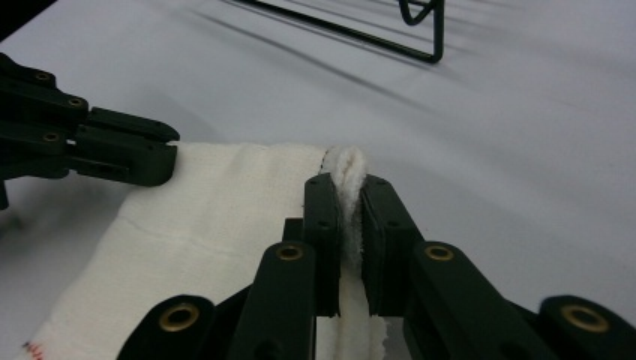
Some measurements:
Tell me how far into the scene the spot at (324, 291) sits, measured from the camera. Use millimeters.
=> I'd estimate 76 mm.
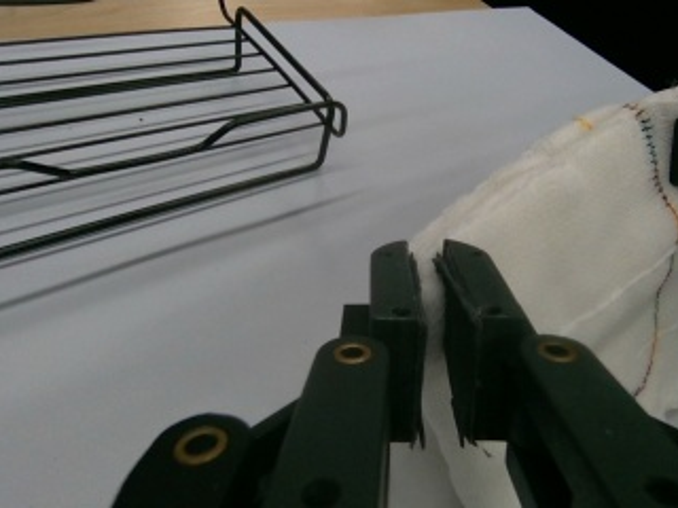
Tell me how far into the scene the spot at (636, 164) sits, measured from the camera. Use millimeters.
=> I'd estimate 121 mm.
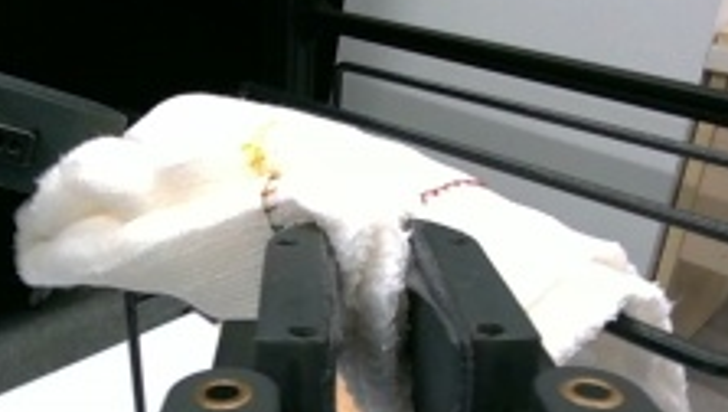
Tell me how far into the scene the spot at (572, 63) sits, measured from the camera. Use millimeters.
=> I'd estimate 1061 mm.
